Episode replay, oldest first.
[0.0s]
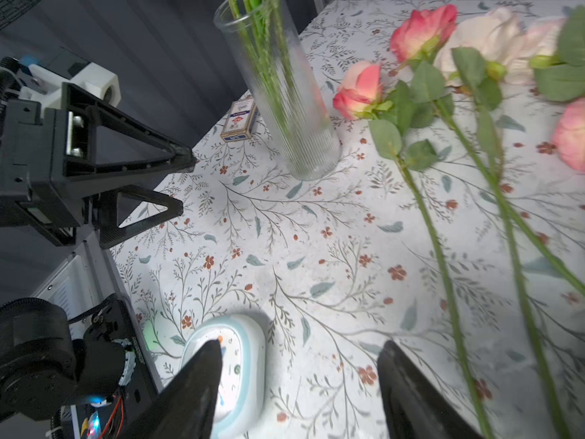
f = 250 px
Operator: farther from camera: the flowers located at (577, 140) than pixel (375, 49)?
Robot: No
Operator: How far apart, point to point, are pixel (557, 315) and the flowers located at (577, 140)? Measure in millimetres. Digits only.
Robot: 151
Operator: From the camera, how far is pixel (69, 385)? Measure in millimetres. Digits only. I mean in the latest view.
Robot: 255
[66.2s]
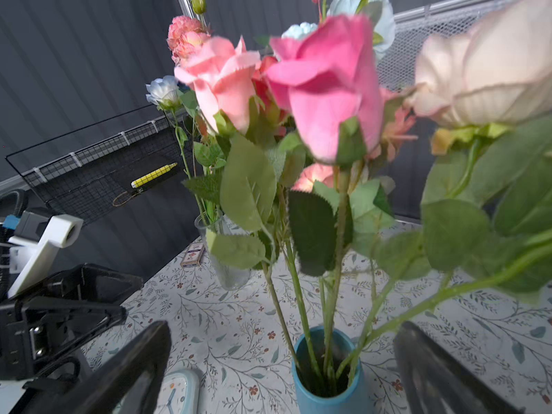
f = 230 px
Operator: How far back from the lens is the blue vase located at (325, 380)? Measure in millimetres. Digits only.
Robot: 262
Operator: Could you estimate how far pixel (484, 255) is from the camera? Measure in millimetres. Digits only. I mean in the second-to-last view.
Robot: 231
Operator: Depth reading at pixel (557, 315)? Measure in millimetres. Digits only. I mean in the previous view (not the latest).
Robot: 193
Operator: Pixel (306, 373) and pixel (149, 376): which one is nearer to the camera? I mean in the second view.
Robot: pixel (149, 376)
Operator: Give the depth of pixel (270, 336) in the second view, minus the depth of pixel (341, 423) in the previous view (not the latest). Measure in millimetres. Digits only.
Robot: 280
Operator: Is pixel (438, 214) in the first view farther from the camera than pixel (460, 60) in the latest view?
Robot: Yes
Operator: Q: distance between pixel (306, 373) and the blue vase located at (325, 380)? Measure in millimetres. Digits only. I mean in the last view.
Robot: 27
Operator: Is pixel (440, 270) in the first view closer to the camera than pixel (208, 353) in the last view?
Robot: Yes
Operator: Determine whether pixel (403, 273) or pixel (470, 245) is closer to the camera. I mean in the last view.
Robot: pixel (470, 245)
